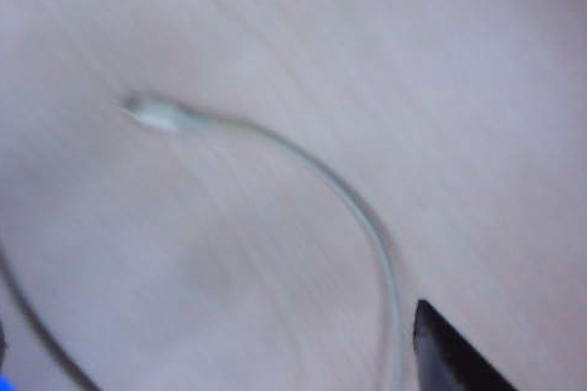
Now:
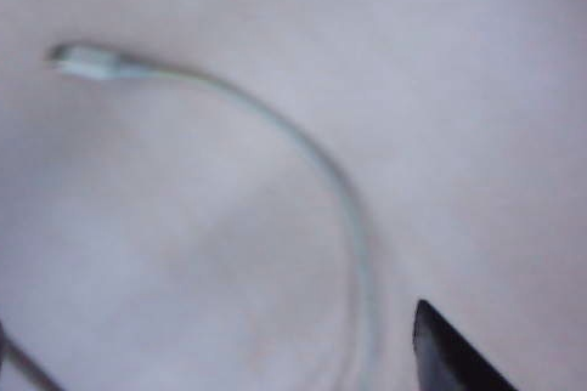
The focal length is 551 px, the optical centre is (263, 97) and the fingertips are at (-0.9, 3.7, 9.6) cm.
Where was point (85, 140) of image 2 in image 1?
[148, 176]
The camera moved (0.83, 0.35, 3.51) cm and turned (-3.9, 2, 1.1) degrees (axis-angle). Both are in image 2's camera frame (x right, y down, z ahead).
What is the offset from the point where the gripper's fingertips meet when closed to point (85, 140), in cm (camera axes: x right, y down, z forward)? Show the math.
Match in image 1: (148, 176)
Lens distortion: small
Without the rotation = (148, 176) rotated by (3.9, -2, -1.1) degrees = (130, 141)
Disparity in x = 130 - 85 = 45 px
Pixels from centre = 130 - 263 = -133 px
Depth = (focal length * move right - pixels from centre * move ahead) / disparity = (551 * 0.83 - (-133) * 3.51) / 45 = (457.33 - (-466.83)) / 45 = 924.16 / 45 = 20.5 cm
Right of the camera = (x - centre x) * depth / focal length = (85 - 263) * 20.5 / 551 = -6.6 cm
Down from the camera = (y - centre y) * depth / focal length = (140 - 97) * 20.5 / 551 = 1.6 cm
Offset = (right, down, depth) - fingertips = (-6.6, 1.6, 20.5) - (-0.9, 3.7, 9.6) = (-5.7, -2.1, 10.9) cm
Is that point where the fingertips would close? no
